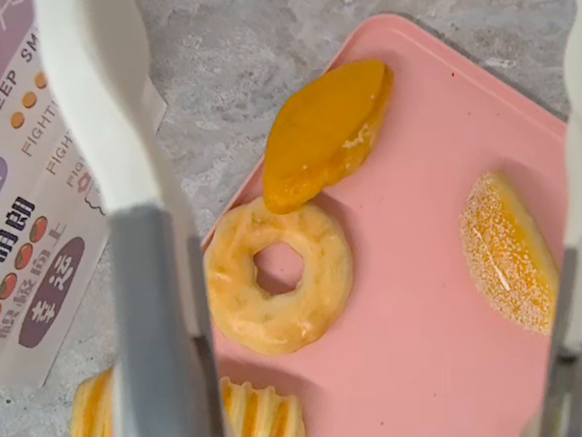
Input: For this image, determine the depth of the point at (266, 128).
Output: The camera is 19.1 inches from the point at (266, 128).
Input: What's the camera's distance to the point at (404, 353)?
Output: The camera is 17.0 inches from the point at (404, 353).
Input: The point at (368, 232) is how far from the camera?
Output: Somewhere near 17.9 inches.
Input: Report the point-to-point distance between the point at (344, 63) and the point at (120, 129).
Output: Just about 17.1 inches.
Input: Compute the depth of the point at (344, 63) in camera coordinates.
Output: It's roughly 19.2 inches from the lens.
